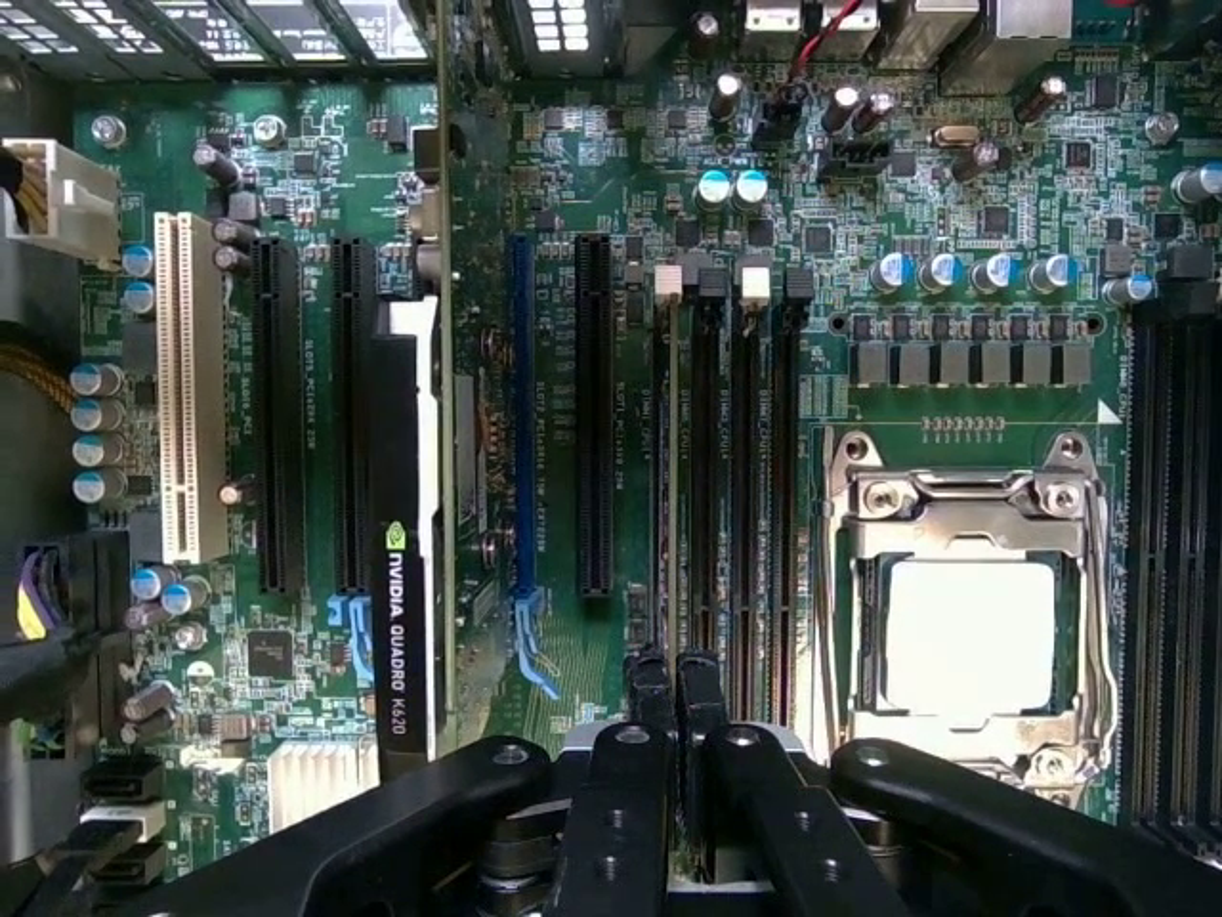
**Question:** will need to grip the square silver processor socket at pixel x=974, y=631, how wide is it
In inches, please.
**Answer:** 1.7 inches

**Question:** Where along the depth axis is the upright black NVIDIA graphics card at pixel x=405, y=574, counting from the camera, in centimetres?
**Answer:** 12.8 centimetres

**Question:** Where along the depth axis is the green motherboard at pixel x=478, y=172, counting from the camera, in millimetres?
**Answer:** 144 millimetres

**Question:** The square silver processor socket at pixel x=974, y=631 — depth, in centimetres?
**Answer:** 19.2 centimetres

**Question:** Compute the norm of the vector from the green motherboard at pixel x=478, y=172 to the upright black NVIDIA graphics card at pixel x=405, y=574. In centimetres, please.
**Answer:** 7.7 centimetres

